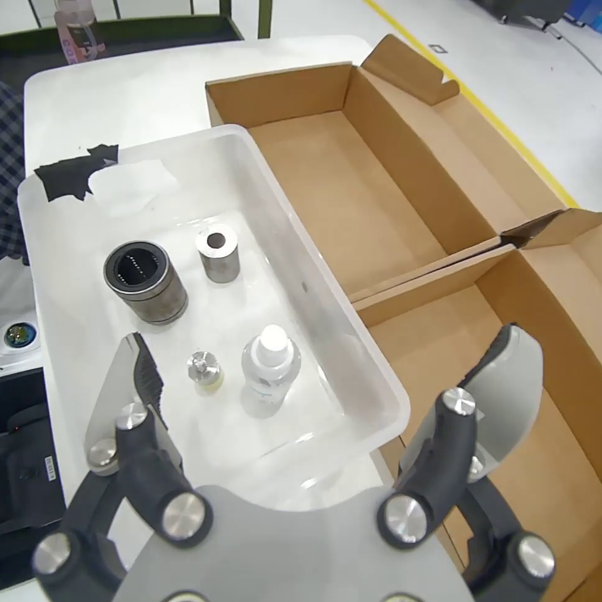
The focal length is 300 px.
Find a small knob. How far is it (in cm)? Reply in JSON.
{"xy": [204, 369], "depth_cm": 23.2}
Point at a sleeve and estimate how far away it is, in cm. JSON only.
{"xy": [218, 256], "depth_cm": 26.7}
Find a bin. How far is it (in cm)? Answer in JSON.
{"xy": [305, 272], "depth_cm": 24.9}
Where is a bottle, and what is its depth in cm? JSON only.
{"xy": [269, 371], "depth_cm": 17.4}
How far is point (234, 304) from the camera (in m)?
0.305
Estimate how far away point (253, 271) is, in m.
0.322
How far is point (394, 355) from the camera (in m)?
0.304
